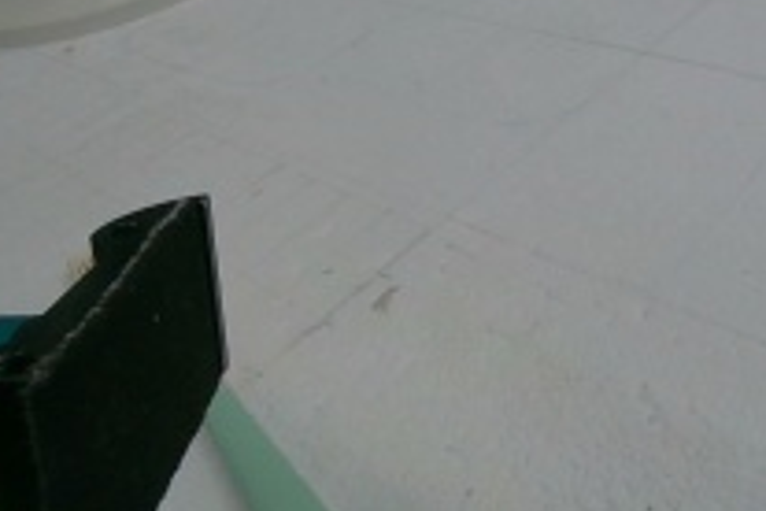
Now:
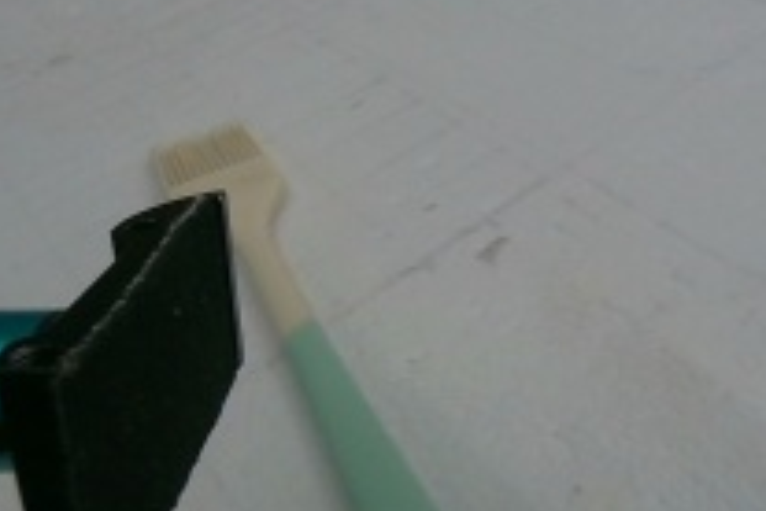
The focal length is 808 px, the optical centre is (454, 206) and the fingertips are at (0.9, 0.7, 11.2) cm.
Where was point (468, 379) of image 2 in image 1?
[368, 414]
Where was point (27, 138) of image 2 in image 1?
out of view
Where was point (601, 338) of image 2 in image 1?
[485, 359]
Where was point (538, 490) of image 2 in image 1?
[435, 498]
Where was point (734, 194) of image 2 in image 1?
[597, 216]
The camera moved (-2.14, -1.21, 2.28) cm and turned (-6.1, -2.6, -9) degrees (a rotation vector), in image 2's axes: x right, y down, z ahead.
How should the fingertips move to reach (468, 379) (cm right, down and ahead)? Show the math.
Same point in image 1: (368, 414)
Lens distortion: small
Without the rotation = (368, 414) rotated by (6.1, 2.6, 9) degrees = (382, 311)
Parallax in x = 382 − 468 = -86 px
Pixels from centre = 382 − 454 = -72 px
Depth = (focal length × move right − pixels from centre × move ahead) ÷ parallax = (808 × (-2.14) − (-72) × 2.28) ÷ (-86) = (-1729.12 − (-164.16)) ÷ (-86) = -1564.96 ÷ (-86) = 18.2 cm
Right of the camera = (x − centre x) × depth ÷ focal length = (468 − 454) × 18.2 ÷ 808 = 0.3 cm
Down from the camera = (y − centre y) × depth ÷ focal length = (379 − 206) × 18.2 ÷ 808 = 3.9 cm
From the fingertips = (right, down, depth) − fingertips = (0.3, 3.9, 18.2) − (0.9, 0.7, 11.2) = (-0.6, 3.2, 7.0) cm
Between the fingers? no
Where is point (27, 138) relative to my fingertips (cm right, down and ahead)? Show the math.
Same point in image 1: out of view, so can't triangulate
Depth by eye ≈ 27.0 cm
Right of the camera = (x − centre x) × depth ÷ focal length = (27 − 454) × 27.0 ÷ 808 = -14.3 cm
Down from the camera = (y − centre y) × depth ÷ focal length = (138 − 206) × 27.0 ÷ 808 = -2.3 cm
From the fingertips = (right, down, depth) − fingertips = (-14.3, -2.3, 27.0) − (0.9, 0.7, 11.2) = (-15.2, -3.0, 15.8) cm
Between the fingers? no
